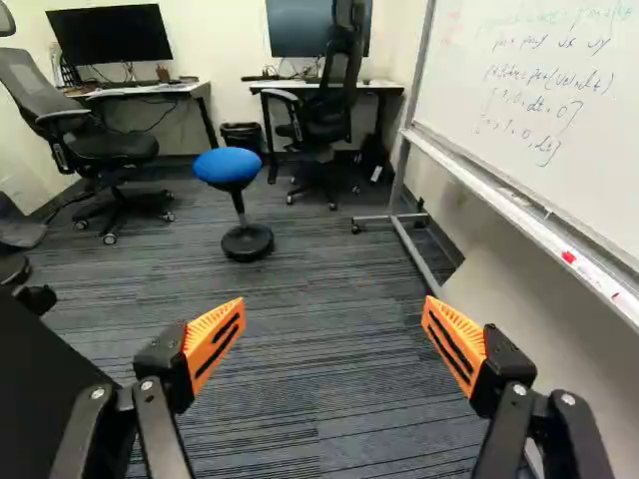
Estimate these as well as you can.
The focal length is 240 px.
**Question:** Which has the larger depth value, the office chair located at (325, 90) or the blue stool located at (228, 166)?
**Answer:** The office chair.

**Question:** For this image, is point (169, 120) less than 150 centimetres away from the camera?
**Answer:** No.

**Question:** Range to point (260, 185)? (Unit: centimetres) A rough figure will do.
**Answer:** ~226 centimetres.

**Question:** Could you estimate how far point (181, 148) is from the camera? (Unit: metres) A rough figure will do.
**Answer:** ~2.52 metres.

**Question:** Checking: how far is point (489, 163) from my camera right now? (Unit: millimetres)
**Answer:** ~761 millimetres.

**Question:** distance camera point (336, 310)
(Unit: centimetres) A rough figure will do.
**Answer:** ~120 centimetres.

